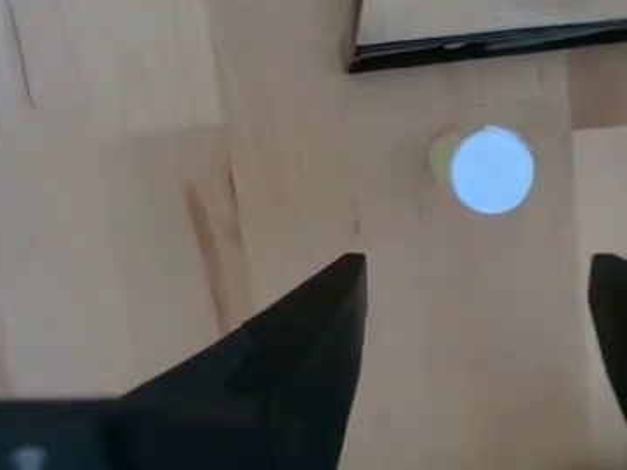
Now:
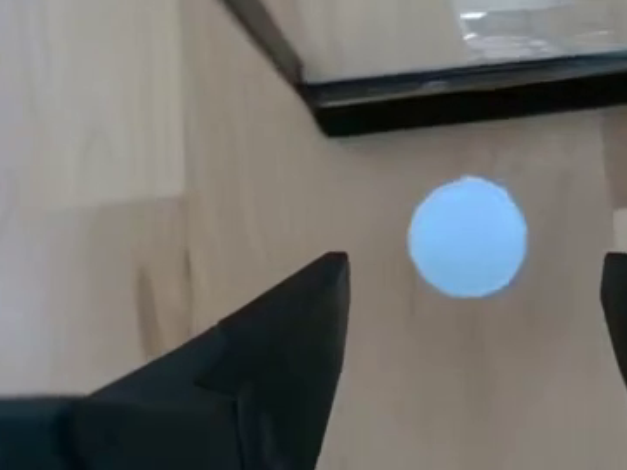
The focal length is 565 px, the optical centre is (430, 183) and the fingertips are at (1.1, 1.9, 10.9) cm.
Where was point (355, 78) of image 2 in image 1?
[394, 41]
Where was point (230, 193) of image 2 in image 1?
[263, 121]
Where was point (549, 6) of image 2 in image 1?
out of view
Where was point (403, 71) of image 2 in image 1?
[432, 36]
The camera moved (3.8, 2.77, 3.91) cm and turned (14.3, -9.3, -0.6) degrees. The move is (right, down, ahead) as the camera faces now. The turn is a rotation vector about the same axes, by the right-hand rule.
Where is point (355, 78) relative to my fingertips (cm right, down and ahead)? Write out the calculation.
In image 1: (394, 41)
Lens distortion: small
With the camera's turn undone = (394, 41) rotated by (-14.3, 9.3, 0.6) degrees = (487, 185)
Parallax in x = 487 - 355 = 132 px
Pixels from centre = 487 - 430 = 57 px
Depth = (focal length * move right - pixels from centre * move ahead) / parallax = (565 * 3.8 - 57 * 3.91) / 132 = (2147 - 222.87) / 132 = 1924.13 / 132 = 14.6 cm
Right of the camera = (x - centre x) * depth / focal length = (355 - 430) * 14.6 / 565 = -1.9 cm
Down from the camera = (y - centre y) * depth / focal length = (78 - 183) * 14.6 / 565 = -2.7 cm
Offset = (right, down, depth) - fingertips = (-1.9, -2.7, 14.6) - (1.1, 1.9, 10.9) = (-3.0, -4.6, 3.7) cm
Would closing now pinch that exact spot? no
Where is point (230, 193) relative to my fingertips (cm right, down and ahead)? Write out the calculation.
In image 1: (263, 121)
Lens distortion: small
With the camera's turn undone = (263, 121) rotated by (-14.3, 9.3, 0.6) degrees = (359, 262)
Parallax in x = 359 - 230 = 129 px
Pixels from centre = 359 - 430 = -71 px
Depth = (focal length * move right - pixels from centre * move ahead) / parallax = (565 * 3.8 - (-71) * 3.91) / 129 = (2147 - (-277.61)) / 129 = 2424.61 / 129 = 18.8 cm
Right of the camera = (x - centre x) * depth / focal length = (230 - 430) * 18.8 / 565 = -6.7 cm
Down from the camera = (y - centre y) * depth / focal length = (193 - 183) * 18.8 / 565 = 0.3 cm
Offset = (right, down, depth) - fingertips = (-6.7, 0.3, 18.8) - (1.1, 1.9, 10.9) = (-7.8, -1.6, 7.9) cm
Would closing now pinch that exact spot? no
